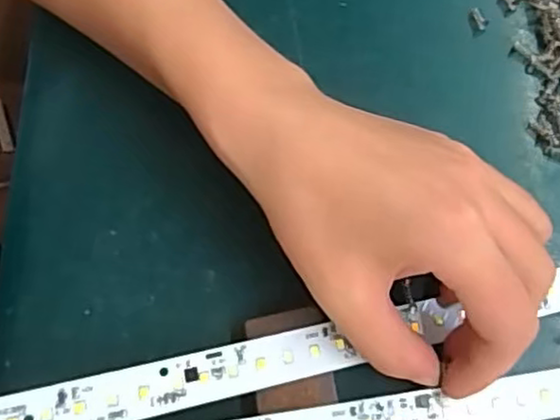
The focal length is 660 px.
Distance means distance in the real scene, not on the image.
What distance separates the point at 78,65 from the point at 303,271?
0.493 ft

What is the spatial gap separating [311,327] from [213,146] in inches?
3.04

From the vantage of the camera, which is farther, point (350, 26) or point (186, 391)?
point (350, 26)

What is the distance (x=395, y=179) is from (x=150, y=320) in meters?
0.123

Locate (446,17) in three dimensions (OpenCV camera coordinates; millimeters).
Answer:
(82, -96, 317)

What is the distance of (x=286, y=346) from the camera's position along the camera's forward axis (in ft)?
0.831

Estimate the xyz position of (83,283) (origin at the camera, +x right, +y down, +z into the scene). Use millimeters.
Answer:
(-77, 28, 288)

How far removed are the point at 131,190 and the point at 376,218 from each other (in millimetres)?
128

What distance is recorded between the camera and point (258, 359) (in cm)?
25.1

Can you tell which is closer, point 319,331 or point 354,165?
point 354,165

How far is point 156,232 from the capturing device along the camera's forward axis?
0.956ft

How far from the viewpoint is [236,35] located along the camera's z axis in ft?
0.839

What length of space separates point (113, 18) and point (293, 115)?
9.0 centimetres

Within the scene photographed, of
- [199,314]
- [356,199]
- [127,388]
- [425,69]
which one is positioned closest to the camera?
[356,199]

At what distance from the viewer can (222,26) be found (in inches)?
10.03

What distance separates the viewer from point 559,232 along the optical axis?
27.4cm

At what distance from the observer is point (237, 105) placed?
0.233 metres

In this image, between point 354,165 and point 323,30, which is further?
point 323,30

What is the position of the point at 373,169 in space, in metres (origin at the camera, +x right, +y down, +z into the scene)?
(0.030, -0.013, 0.213)

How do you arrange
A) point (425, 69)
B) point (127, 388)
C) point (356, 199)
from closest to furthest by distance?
point (356, 199) < point (127, 388) < point (425, 69)

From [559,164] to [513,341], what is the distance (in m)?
0.110

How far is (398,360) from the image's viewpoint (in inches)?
9.38

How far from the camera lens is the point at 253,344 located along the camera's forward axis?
0.252 meters
